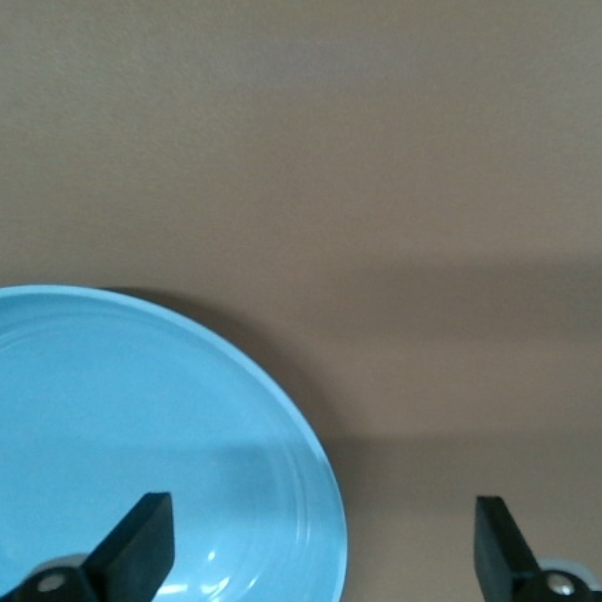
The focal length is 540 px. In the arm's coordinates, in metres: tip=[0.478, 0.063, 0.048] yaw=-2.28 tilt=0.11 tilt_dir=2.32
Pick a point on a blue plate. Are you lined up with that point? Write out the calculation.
Blue plate: at (72, 400)
Going straight down, the gripper lands at: (338, 433)
Error right in the picture ≈ -0.106 m
Error up in the picture ≈ 0.016 m
Picture right, in the arm's axes = (cos(yaw), sin(yaw)) = (cos(-2.28), sin(-2.28)) = (-0.651, -0.759)
Picture up, in the arm's axes = (-sin(yaw), cos(yaw)) = (0.759, -0.651)
Move = error right · picture right + error up · picture up = -0.106 · (-0.651, -0.759) + 0.016 · (0.759, -0.651) = (0.081, 0.070) m
Target = tip + move = (0.478, 0.063) + (0.081, 0.070) = (0.559, 0.133) m
Distance to move = √(0.081² + 0.070²) = 0.107 m
Lined up (within 0.02 m)? 0.107 ≥ 0.02, so no
